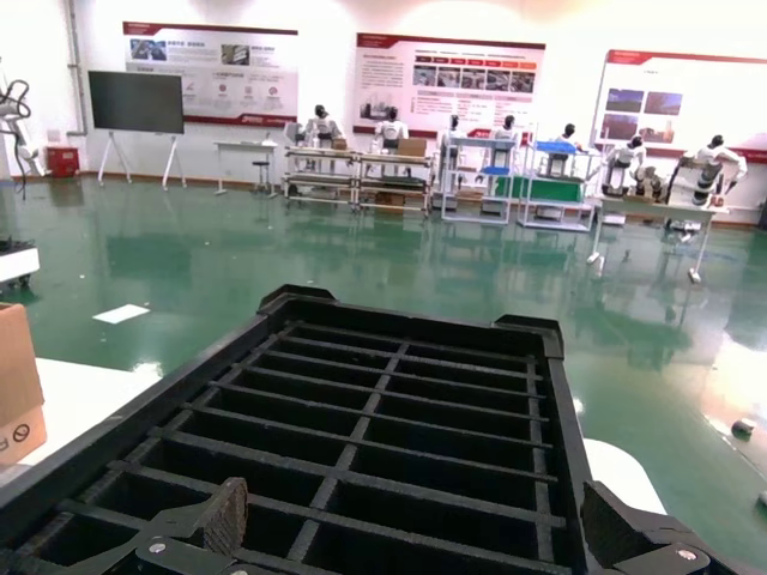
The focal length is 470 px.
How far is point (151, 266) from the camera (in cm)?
349.8
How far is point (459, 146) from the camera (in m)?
5.845
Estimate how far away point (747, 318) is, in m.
3.450
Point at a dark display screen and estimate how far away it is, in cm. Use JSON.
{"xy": [136, 101], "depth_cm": 614.7}
